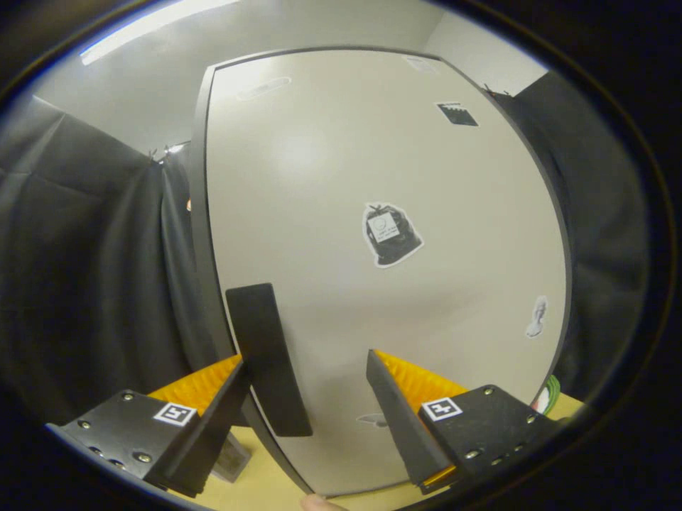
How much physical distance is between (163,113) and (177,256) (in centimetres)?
113.4

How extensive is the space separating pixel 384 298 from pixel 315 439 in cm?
16.6

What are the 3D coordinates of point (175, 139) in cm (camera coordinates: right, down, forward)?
(-84.6, -73.4, 85.3)

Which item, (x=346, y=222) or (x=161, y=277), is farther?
(x=161, y=277)

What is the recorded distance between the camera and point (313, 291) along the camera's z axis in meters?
0.155

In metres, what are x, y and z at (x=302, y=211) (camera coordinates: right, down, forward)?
(-0.027, -0.036, 0.160)

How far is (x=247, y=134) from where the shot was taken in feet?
0.540

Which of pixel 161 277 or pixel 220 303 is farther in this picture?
pixel 161 277

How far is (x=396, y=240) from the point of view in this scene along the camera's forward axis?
161mm

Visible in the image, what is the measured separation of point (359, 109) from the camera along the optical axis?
17.2 centimetres

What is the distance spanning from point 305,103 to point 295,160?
0.256 feet

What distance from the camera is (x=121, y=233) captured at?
53.7 cm

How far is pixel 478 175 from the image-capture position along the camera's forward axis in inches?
6.74

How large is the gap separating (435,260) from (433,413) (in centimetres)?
12.1

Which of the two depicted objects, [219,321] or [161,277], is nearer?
[219,321]

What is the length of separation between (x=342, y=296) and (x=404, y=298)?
44 mm

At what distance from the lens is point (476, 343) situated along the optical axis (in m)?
0.159

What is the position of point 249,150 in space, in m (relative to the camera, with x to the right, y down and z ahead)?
(-0.072, -0.100, 0.163)

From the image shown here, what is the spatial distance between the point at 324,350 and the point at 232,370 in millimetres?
68

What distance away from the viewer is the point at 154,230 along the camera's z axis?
68.3 centimetres

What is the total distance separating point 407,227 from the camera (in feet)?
0.533
